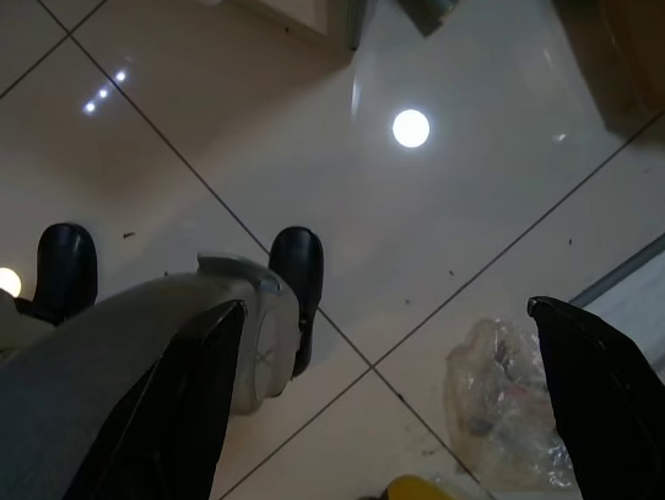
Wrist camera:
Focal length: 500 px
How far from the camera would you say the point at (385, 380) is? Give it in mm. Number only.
640
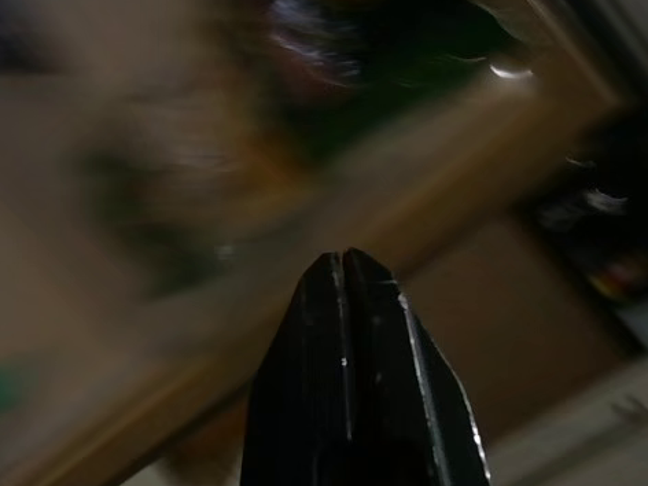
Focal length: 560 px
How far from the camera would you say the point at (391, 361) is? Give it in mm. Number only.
77
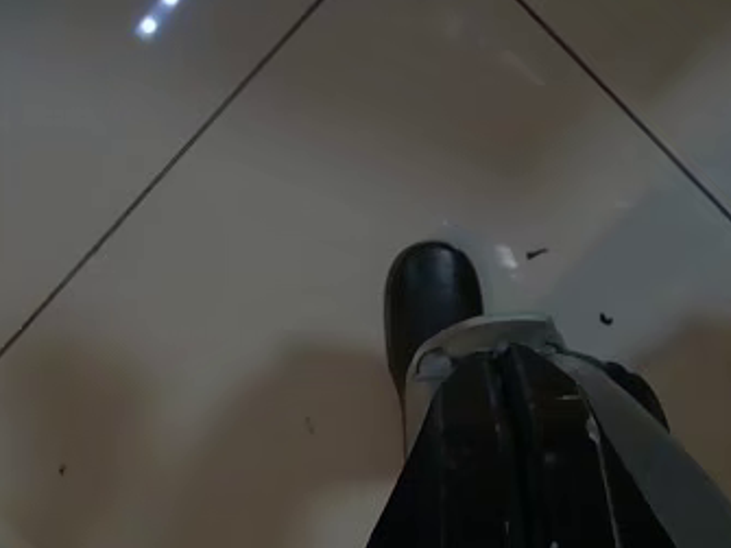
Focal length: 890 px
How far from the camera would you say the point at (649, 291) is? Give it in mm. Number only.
621
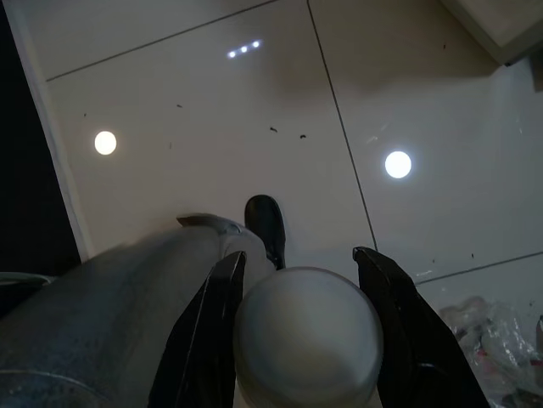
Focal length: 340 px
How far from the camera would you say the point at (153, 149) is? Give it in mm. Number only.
628
